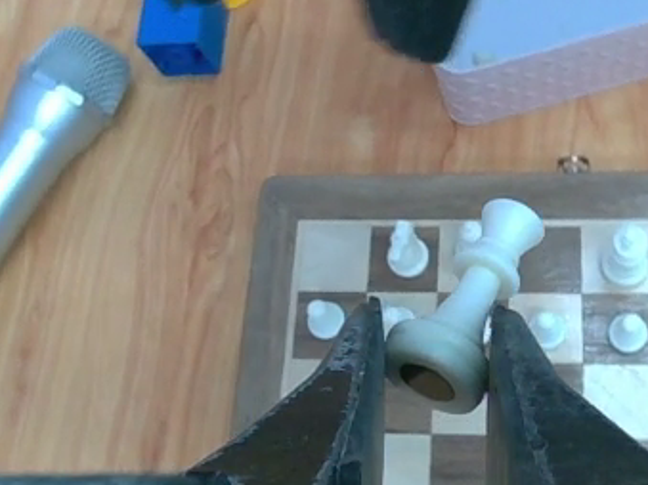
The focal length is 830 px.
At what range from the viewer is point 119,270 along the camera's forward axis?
1.393 feet

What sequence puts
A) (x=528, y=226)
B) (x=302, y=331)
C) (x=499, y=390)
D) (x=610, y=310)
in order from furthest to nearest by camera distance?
(x=302, y=331) → (x=610, y=310) → (x=528, y=226) → (x=499, y=390)

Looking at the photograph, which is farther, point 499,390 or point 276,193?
point 276,193

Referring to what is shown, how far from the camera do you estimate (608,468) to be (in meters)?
0.078

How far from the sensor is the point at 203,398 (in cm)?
39.3

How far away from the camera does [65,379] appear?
41.4cm

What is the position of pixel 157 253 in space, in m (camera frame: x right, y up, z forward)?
(-0.079, -0.005, 0.422)

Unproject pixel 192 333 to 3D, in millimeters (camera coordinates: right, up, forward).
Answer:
(-60, -43, 404)

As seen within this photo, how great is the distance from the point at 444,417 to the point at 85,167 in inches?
13.91

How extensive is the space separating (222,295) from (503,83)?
0.544 ft

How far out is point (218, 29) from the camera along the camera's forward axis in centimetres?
44.3

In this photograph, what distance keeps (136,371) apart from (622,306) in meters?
0.225

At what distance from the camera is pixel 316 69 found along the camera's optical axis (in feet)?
1.417

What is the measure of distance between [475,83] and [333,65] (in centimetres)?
9.3

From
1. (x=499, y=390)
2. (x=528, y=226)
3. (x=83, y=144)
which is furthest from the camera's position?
(x=83, y=144)

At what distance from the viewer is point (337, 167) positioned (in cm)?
41.1

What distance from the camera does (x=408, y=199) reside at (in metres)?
0.371

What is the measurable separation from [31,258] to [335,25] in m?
0.194

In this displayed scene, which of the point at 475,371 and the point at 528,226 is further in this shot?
the point at 528,226

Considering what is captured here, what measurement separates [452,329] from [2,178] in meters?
0.336

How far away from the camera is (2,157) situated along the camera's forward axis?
0.417m

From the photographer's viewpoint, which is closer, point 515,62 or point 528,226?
point 528,226

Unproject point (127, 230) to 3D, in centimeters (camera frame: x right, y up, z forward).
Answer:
(-9.6, 0.6, 43.0)
